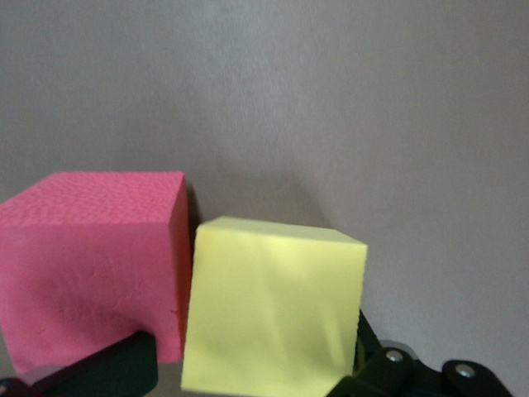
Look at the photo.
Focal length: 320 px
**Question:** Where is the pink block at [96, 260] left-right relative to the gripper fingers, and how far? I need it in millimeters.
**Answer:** Left: 50 millimeters

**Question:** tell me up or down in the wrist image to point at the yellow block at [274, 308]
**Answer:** Up

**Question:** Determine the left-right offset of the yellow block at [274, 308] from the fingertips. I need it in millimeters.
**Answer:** Right: 13 millimeters

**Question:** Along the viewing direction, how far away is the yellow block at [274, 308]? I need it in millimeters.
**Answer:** About 116 millimeters

